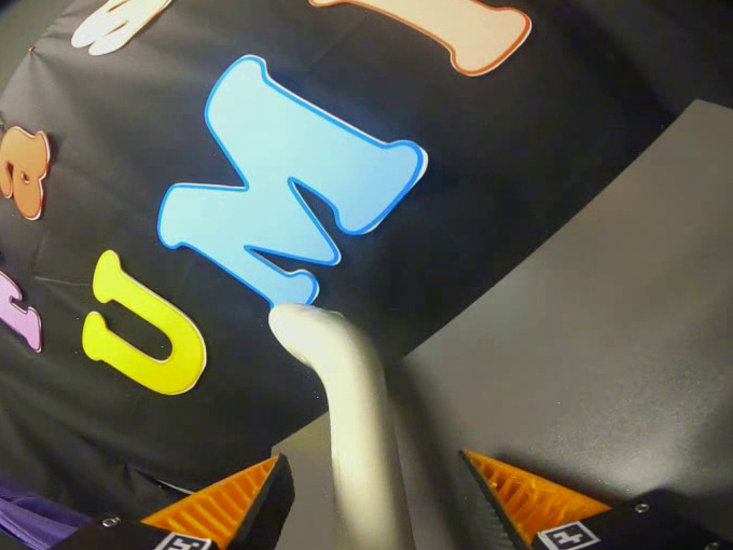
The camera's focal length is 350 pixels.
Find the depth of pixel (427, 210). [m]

Around 0.452 m.

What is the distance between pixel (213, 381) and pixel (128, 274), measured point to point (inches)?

Around 11.3 in.

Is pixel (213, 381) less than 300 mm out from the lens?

No.

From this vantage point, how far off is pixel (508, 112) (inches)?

Around 15.1 in.

